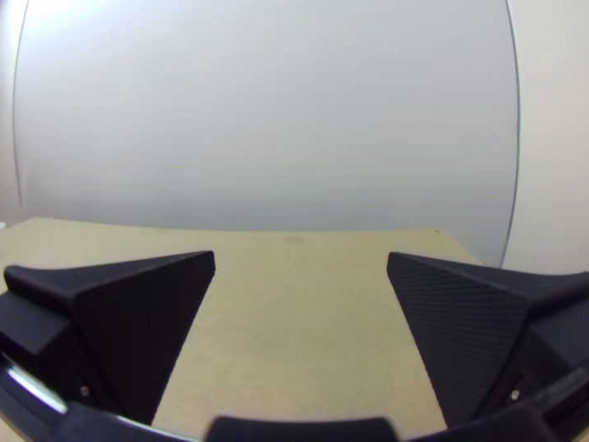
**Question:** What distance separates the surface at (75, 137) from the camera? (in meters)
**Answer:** 0.675

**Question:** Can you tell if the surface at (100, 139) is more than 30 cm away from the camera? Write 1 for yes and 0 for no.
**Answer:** 1

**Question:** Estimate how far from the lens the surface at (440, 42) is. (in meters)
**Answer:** 0.517

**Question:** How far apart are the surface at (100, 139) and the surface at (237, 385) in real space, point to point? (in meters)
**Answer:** 0.795

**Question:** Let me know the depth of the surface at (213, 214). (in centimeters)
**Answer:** 71.0

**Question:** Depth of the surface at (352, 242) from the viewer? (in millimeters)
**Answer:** 506

